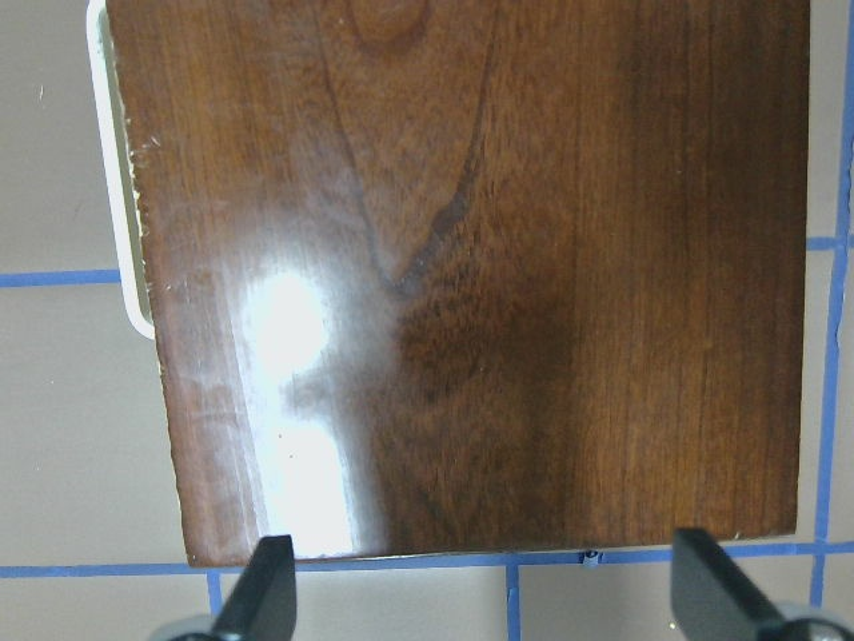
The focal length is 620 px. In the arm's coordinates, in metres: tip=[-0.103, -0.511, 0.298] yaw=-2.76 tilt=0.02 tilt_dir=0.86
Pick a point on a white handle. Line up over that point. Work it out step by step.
White handle: at (115, 175)
Spot straight below the gripper: (467, 435)
Error right in the image ≈ -0.164 m
Error up in the image ≈ 0.114 m
Image right, in the arm's axes = (cos(yaw), sin(yaw)) = (cos(-2.76), sin(-2.76)) = (-0.928, -0.372)
Image up, in the arm's axes = (-sin(yaw), cos(yaw)) = (0.372, -0.928)
Move = error right * image right + error up * image up = -0.164 * (-0.928, -0.372) + 0.114 * (0.372, -0.928) = (0.195, -0.045) m
Target = tip + move = (-0.103, -0.511) + (0.195, -0.045) = (0.092, -0.556) m
Distance to move = sqrt(0.195^2 + (-0.045)^2) = 0.200 m
Lined up before moving (within 0.02 m)? 0.200 >= 0.02, so no
